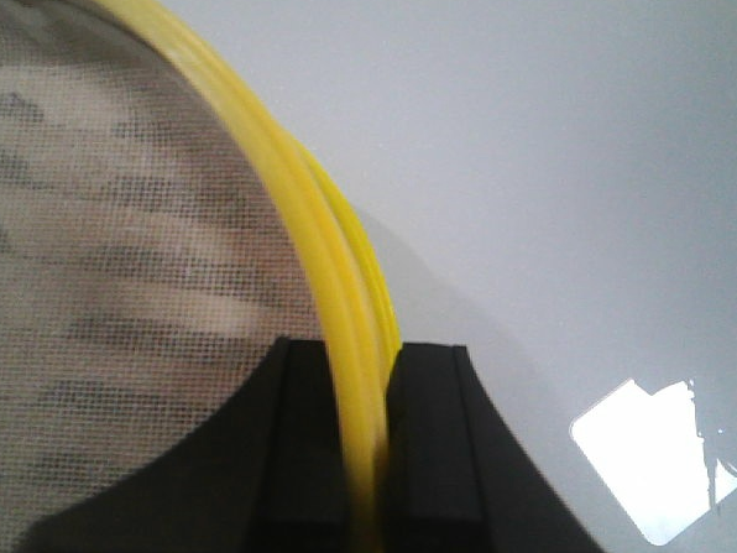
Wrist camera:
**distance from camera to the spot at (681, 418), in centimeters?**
The spot at (681, 418) sits about 22.0 cm away.

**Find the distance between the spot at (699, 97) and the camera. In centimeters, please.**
23.8 cm, roughly.

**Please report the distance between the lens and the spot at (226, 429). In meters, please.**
Around 0.085 m.

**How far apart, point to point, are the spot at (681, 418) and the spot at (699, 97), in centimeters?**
12.4 cm or so.

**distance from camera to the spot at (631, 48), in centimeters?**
Its depth is about 24.1 cm.

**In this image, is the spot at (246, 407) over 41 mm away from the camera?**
Yes.

